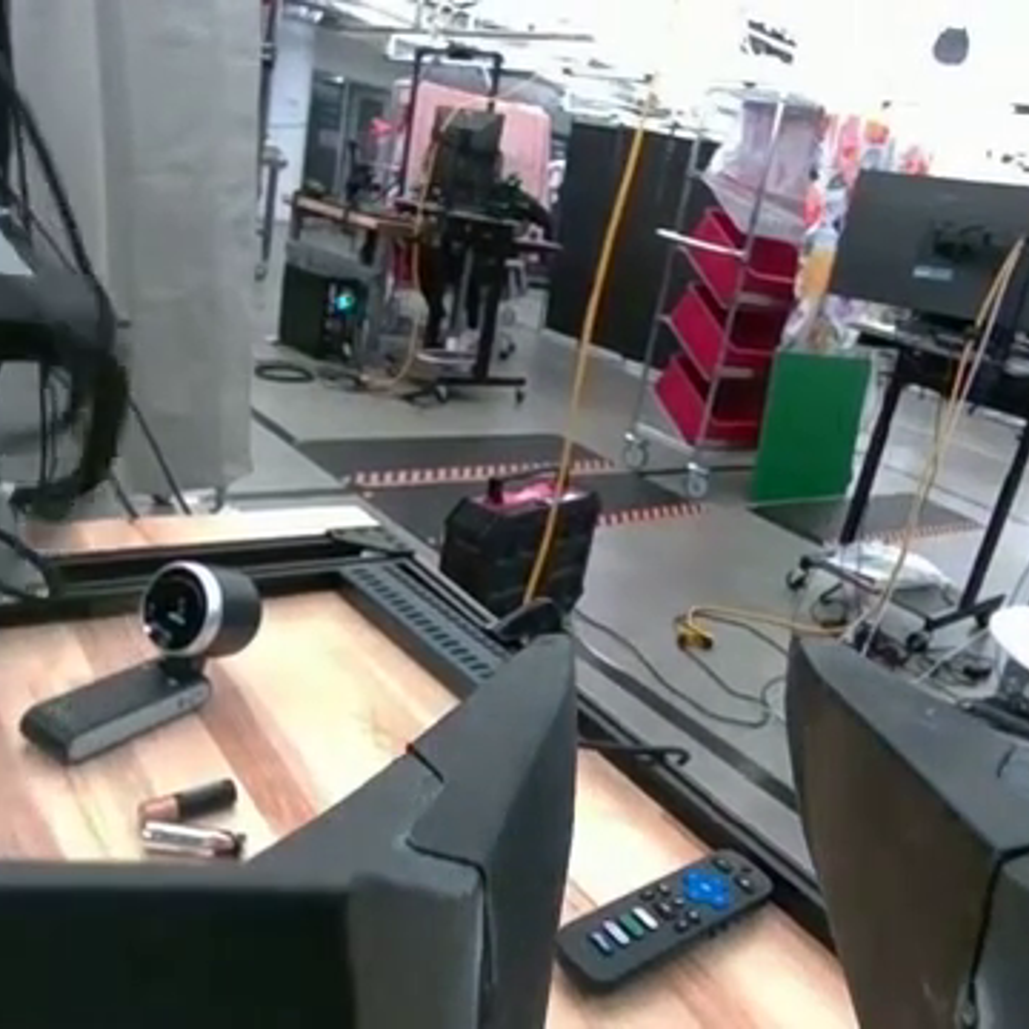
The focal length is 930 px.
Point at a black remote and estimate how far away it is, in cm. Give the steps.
Pixel: (658, 916)
Opposite edges: (646, 884), (682, 949)
Size in the image = sqrt((682 - 646)^2 + (949 - 884)^2) = 74 px
Physical size ≈ 3.8 cm
Distance from the camera = focal length * physical size / size in the image = 930 * 3.8 / 74 = 47.8 cm
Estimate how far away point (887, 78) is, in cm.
449.1
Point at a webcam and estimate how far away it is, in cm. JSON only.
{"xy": [175, 618], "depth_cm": 57.9}
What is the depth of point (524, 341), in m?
6.005
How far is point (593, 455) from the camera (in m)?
4.673
